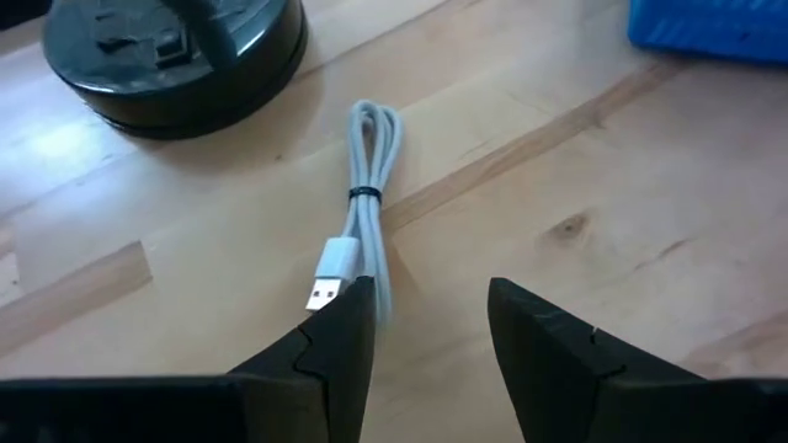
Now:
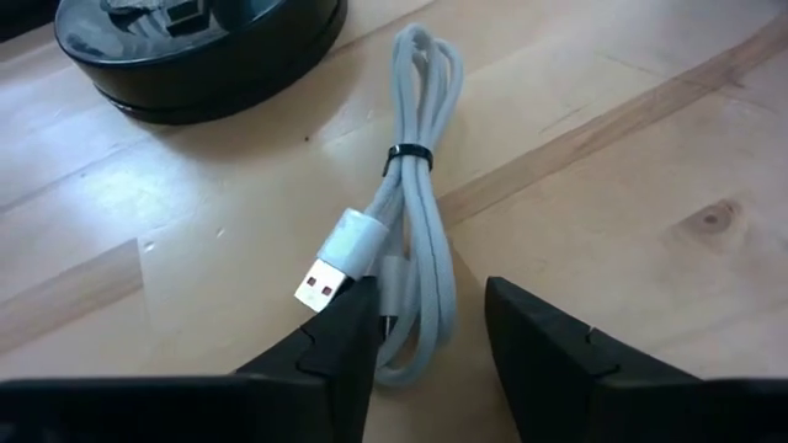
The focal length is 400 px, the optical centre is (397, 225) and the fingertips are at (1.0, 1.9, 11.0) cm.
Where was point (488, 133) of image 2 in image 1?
[423, 156]
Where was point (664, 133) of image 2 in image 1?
[546, 162]
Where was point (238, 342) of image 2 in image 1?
[241, 326]
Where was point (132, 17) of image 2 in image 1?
[119, 46]
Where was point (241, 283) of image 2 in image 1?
[237, 277]
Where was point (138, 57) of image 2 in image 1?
[131, 88]
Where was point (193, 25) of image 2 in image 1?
[178, 61]
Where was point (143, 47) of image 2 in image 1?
[134, 78]
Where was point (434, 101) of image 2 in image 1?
[380, 155]
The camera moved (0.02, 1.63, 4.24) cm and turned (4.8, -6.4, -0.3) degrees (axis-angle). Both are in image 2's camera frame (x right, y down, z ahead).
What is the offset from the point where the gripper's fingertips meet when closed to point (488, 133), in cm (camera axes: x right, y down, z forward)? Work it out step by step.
Match in image 1: (423, 156)
Lens distortion: small
Without the rotation = (423, 156) rotated by (-4.8, 6.4, 0.3) degrees = (468, 190)
Parallax in y = 190 - 133 = 57 px
Pixels from centre = 190 - 225 = -35 px
Depth = (focal length * move down - pixels from centre * move ahead) / parallax = (400 * 1.63 - (-35) * 4.24) / 57 = (652 - (-148.4)) / 57 = 800.4 / 57 = 14.0 cm
Right of the camera = (x - centre x) * depth / focal length = (488 - 397) * 14.0 / 400 = 3.2 cm
Down from the camera = (y - centre y) * depth / focal length = (133 - 225) * 14.0 / 400 = -3.2 cm
From the fingertips = (right, down, depth) - fingertips = (3.2, -3.2, 14.0) - (1.0, 1.9, 11.0) = (2.2, -5.1, 3.0) cm
Would the fingertips close on that exact spot? no
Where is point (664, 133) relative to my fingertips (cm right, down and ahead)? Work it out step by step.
Match in image 1: (546, 162)
Lens distortion: small
Without the rotation = (546, 162) rotated by (-4.8, 6.4, 0.3) degrees = (598, 195)
Parallax in x = 598 - 664 = -66 px
Pixels from centre = 598 - 397 = 201 px
Depth = (focal length * move right - pixels from centre * move ahead) / parallax = (400 * 0.02 - 201 * 4.24) / (-66) = (8 - 852.24) / (-66) = -844.24 / (-66) = 12.8 cm
Right of the camera = (x - centre x) * depth / focal length = (664 - 397) * 12.8 / 400 = 8.5 cm
Down from the camera = (y - centre y) * depth / focal length = (133 - 225) * 12.8 / 400 = -2.9 cm
From the fingertips = (right, down, depth) - fingertips = (8.5, -2.9, 12.8) - (1.0, 1.9, 11.0) = (7.5, -4.8, 1.8) cm
Would the fingertips close on that exact spot? no
